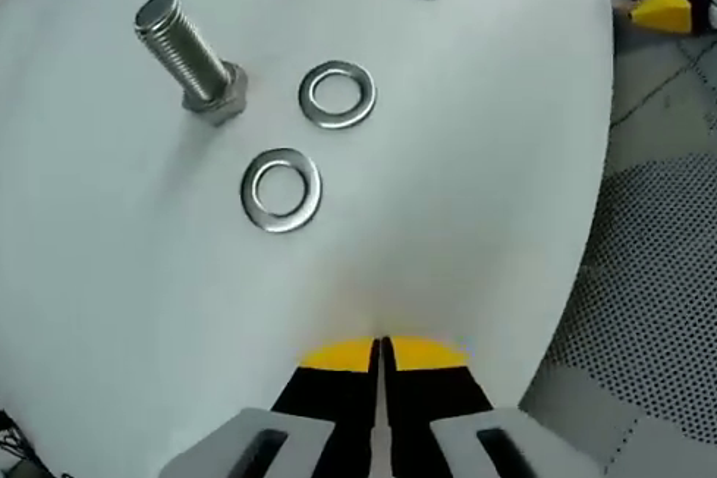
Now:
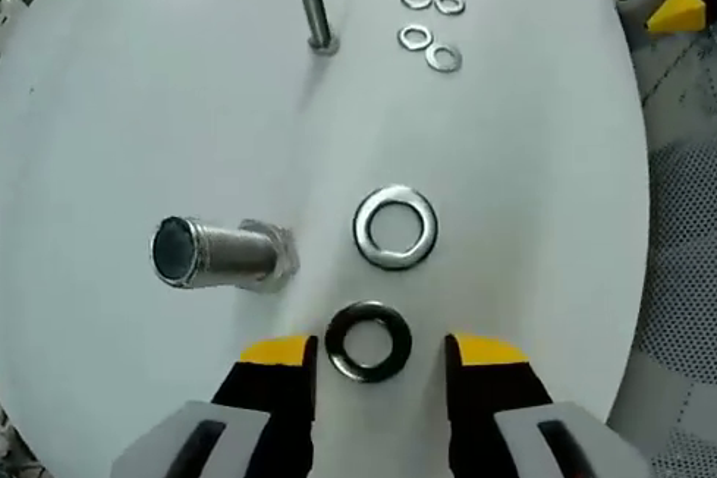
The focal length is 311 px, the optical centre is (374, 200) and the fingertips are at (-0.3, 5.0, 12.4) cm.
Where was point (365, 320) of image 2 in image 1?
[284, 164]
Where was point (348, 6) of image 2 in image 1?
out of view
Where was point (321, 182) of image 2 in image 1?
[288, 48]
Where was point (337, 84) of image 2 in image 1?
out of view
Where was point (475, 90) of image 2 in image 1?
[450, 20]
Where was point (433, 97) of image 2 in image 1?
[406, 12]
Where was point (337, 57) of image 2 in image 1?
out of view
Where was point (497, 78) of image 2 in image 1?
[471, 14]
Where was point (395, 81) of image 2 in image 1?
out of view
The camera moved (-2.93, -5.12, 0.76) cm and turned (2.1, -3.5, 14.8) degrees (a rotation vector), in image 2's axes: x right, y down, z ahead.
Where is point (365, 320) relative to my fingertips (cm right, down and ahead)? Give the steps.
Match in image 1: (284, 164)
Lens distortion: small
With the camera's turn undone = (284, 164) rotated by (-2.1, 3.5, -14.8) degrees = (300, 197)
Parallax in y = 197 - 320 = -123 px
Pixels from centre = 197 - 200 = -3 px
Depth = (focal length · move down - pixels from centre · move ahead) / parallax = (311 · (-5.12) - (-3) · 0.76) / (-123) = (-1592.32 - (-2.28)) / (-123) = -1590.04 / (-123) = 12.9 cm
Right of the camera ≈ -0.4 cm
Down from the camera ≈ 5.3 cm
From the fingertips = (right, down, depth) - fingertips = (-0.4, 5.3, 12.9) - (-0.3, 5.0, 12.4) = (-0.1, 0.3, 0.5) cm
Between the fingers? yes
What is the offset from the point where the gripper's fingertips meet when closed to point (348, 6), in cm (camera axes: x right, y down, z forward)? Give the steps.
Match in image 1: out of view, so can't triangulate
Estimated depth ≈ 15.9 cm
Right of the camera ≈ -1.6 cm
Down from the camera ≈ -11.6 cm
From the fingertips = (right, down, depth) - fingertips = (-1.6, -11.6, 15.9) - (-0.3, 5.0, 12.4) = (-1.3, -16.6, 3.5) cm
Between the fingers? no
